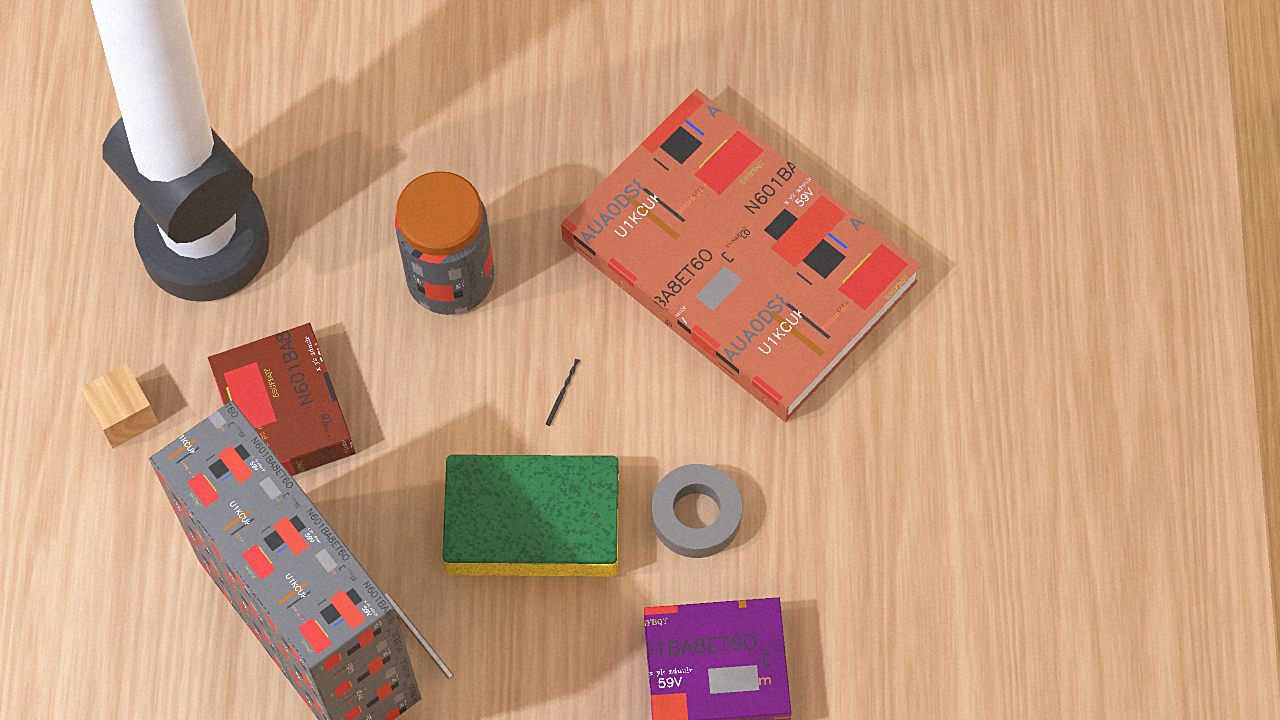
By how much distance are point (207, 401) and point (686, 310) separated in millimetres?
334

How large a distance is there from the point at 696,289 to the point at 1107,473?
1.002ft

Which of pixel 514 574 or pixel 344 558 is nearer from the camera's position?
pixel 344 558

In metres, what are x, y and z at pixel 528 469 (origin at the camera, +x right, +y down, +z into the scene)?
(-0.074, 0.073, 1.841)

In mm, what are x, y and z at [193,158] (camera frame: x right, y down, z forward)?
(-287, -130, 1780)

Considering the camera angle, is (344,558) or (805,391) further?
(805,391)

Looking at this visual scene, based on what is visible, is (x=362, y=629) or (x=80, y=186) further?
(x=80, y=186)

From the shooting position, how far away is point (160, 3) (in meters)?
1.61

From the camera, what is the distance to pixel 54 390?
190.2cm

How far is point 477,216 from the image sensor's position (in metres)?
1.83

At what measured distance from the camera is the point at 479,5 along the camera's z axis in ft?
6.61

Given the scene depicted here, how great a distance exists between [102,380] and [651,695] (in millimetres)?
429

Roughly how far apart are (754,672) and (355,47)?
55.4 cm

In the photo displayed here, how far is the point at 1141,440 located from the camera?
188.1cm

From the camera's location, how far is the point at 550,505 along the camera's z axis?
72.11 inches

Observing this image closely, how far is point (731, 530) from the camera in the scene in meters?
1.84

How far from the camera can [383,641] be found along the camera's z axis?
1668mm
